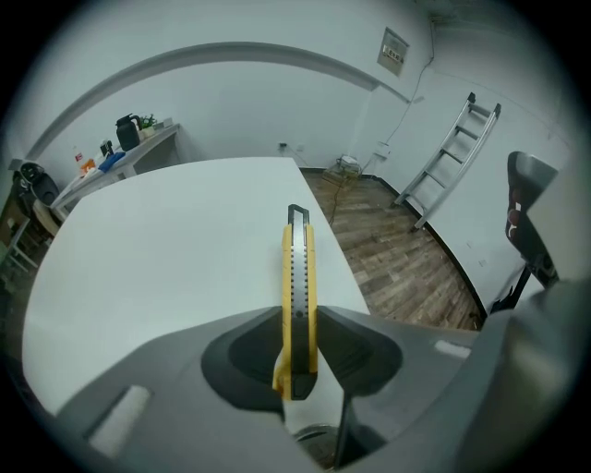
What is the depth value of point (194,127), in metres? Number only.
1.00
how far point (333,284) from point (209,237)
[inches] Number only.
7
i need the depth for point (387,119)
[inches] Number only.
57
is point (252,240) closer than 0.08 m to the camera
No
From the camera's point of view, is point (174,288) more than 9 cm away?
Yes
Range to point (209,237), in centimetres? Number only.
17
